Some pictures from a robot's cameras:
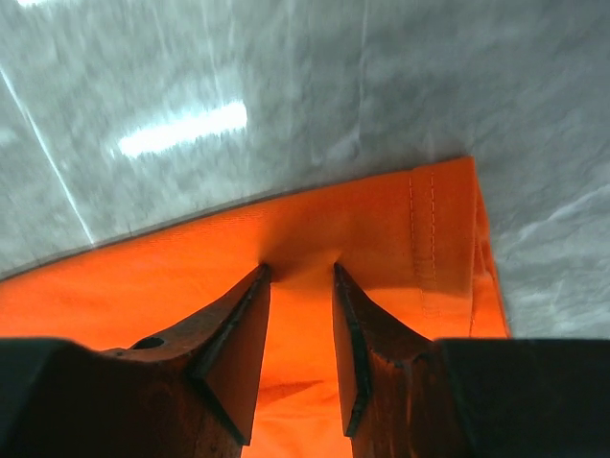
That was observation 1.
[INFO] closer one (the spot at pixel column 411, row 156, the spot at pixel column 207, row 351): the spot at pixel column 207, row 351
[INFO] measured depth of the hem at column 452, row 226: 12 centimetres
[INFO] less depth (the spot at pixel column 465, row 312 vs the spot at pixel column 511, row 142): the spot at pixel column 511, row 142
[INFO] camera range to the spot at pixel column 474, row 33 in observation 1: 9 centimetres
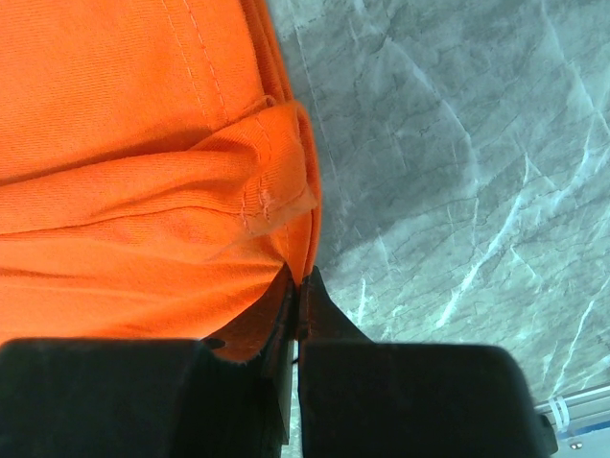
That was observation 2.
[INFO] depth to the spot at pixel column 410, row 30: 10 centimetres
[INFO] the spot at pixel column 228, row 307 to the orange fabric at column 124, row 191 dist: 7 centimetres
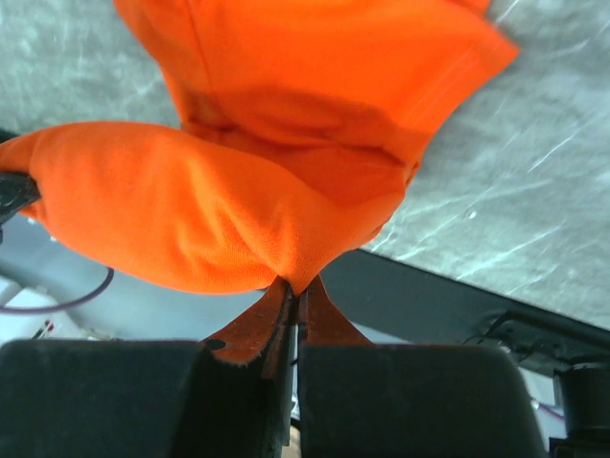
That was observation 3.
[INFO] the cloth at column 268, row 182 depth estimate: 15 centimetres
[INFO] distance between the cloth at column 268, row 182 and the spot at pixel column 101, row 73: 22 centimetres
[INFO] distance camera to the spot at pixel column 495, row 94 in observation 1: 10 centimetres
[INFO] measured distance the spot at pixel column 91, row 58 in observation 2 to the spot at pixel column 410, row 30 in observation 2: 8 centimetres
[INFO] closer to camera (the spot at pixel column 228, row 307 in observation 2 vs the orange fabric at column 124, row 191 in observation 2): the orange fabric at column 124, row 191 in observation 2
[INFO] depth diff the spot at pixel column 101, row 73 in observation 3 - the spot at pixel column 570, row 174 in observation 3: 7 centimetres
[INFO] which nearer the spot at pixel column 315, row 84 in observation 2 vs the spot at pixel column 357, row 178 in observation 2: the spot at pixel column 315, row 84 in observation 2
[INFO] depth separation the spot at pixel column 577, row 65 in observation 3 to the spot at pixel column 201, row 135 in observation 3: 9 centimetres
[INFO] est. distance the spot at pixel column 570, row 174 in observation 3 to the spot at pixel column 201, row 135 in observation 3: 24 centimetres
